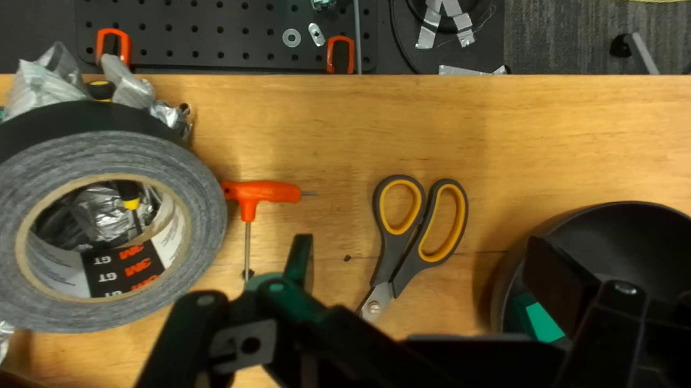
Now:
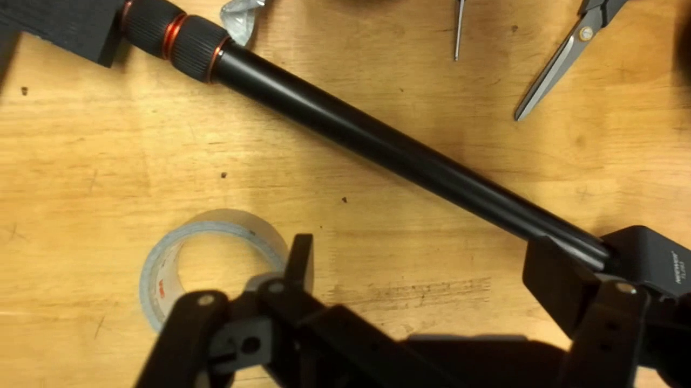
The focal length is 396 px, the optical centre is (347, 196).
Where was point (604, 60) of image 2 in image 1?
[399, 323]
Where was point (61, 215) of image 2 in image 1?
out of view
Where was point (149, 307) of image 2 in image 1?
out of view
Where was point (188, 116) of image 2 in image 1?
out of view
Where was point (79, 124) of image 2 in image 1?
out of view
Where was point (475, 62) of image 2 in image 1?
hidden
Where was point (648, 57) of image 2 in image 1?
[444, 317]
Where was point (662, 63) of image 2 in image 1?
[459, 321]
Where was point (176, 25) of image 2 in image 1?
out of view
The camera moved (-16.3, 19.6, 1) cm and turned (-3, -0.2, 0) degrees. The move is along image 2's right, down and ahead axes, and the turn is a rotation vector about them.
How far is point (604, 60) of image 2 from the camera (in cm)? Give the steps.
Same point in image 1: (399, 323)
Lens distortion: small
Corrected for the turn = (399, 323) rotated by (3, 0.2, 0) degrees = (400, 301)
Parallax in y = 301 - 60 = 241 px
Pixels from centre = 301 - 196 = 105 px
Depth = (focal length · move down - pixels from centre · move ahead) / parallax = (396 · 19.6 - 105 · 1) / 241 = (7761.6 - 105) / 241 = 7656.6 / 241 = 31.8 cm
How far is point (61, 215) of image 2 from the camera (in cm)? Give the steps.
Same point in image 1: out of view, so can't triangulate
Estimated depth ≈ 28.3 cm
